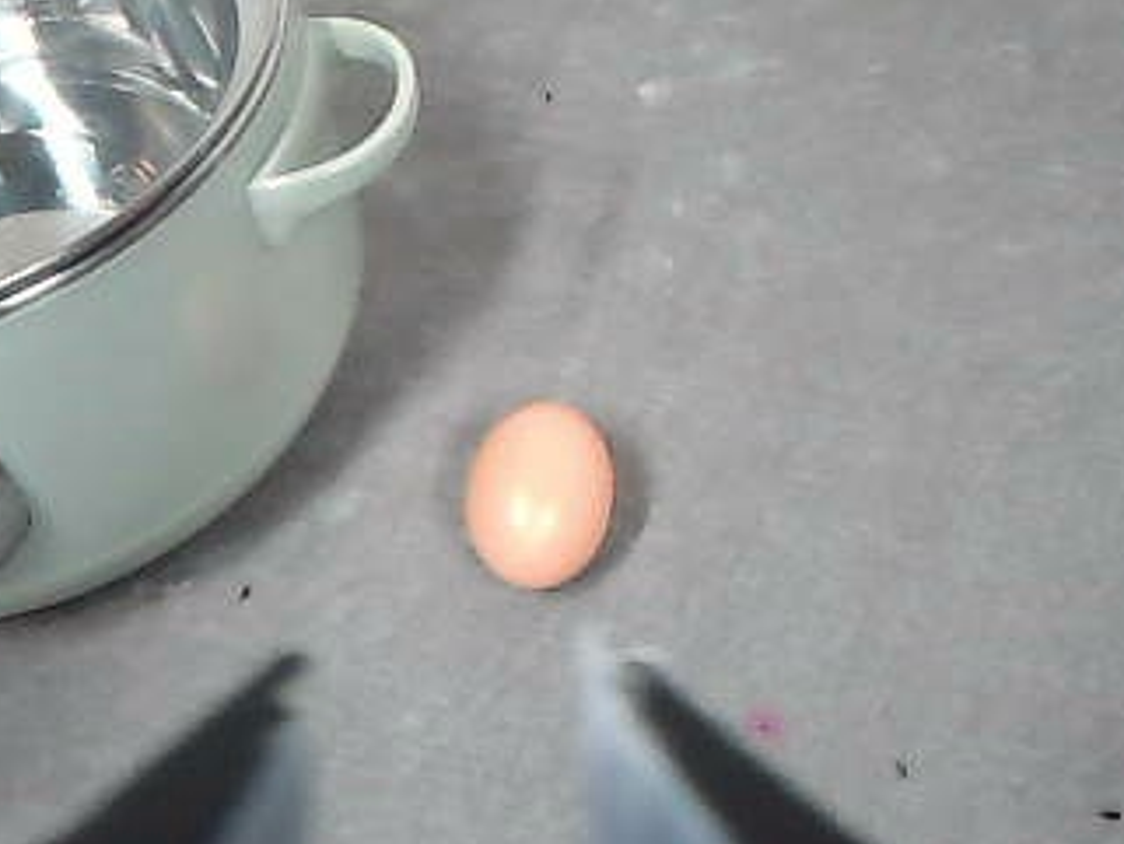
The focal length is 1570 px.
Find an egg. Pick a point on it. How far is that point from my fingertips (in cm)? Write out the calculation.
Where the fingertips would meet: at (474, 684), depth ≈ 13.4 cm
Egg: at (537, 492), depth ≈ 44.6 cm
Forward = object depth − fingertip depth = 44.6 − 13.4 = 31.2 cm
Right of the fingertips ≈ 1.7 cm
Down from the fingertips ≈ 0.6 cm
Total distance = √(forward² + right² + down²) = √(31.2² + 1.7² + 0.6²) = 31.3 cm
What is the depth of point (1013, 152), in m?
0.554
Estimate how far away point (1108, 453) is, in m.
0.474
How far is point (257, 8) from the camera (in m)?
0.444
